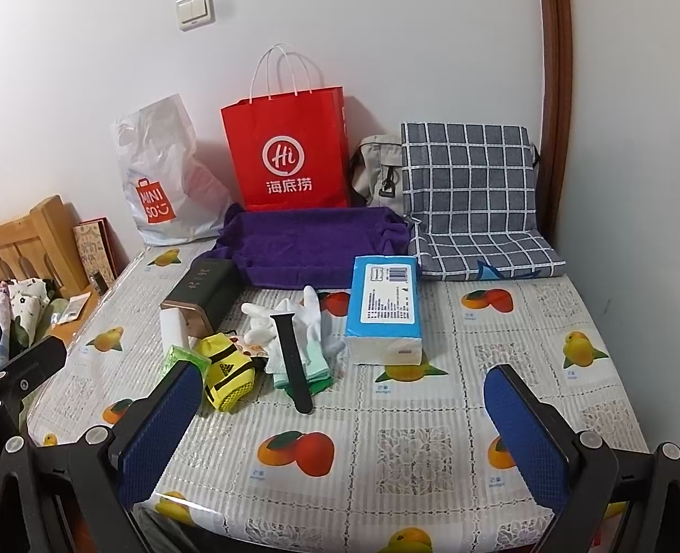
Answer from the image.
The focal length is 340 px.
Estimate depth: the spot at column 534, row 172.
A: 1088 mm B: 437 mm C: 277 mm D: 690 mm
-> D
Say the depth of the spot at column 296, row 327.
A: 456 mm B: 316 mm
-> A
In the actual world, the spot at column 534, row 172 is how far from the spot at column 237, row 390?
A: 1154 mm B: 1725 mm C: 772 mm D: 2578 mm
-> C
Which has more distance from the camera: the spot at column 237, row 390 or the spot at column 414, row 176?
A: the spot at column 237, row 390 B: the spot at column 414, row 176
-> B
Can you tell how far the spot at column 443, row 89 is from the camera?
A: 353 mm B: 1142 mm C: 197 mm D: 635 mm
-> D
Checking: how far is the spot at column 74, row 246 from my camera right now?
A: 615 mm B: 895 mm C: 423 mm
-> B
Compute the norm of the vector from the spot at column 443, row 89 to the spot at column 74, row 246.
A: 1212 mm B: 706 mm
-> A
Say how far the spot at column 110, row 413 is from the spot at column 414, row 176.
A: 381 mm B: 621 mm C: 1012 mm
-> B
